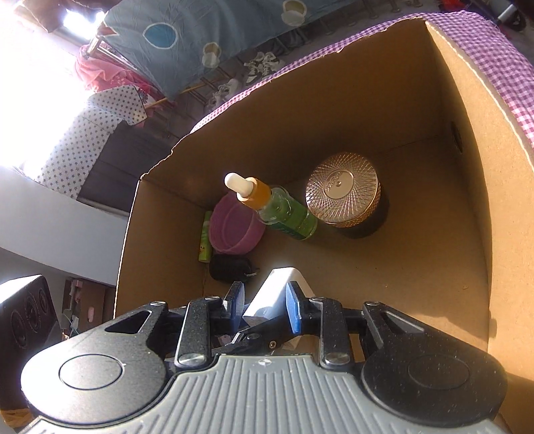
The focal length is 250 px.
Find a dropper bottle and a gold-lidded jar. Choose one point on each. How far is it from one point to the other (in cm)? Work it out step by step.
Dropper bottle: at (275, 207), depth ~ 17.0 cm
Gold-lidded jar: at (345, 196), depth ~ 15.3 cm
Difference across the image ~ 4.5 cm
Depth difference = 17.0 - 15.3 = 1.7 cm
Straight-line distance = sqrt(difference across the image**2 + depth difference**2) = sqrt(4.5**2 + 1.7**2) = 4.8 cm
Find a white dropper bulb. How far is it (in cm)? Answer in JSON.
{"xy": [236, 183], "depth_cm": 15.1}
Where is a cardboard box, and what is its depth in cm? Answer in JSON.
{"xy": [451, 255], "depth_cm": 13.2}
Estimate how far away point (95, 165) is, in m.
0.856
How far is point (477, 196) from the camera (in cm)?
11.5
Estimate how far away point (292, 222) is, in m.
0.185
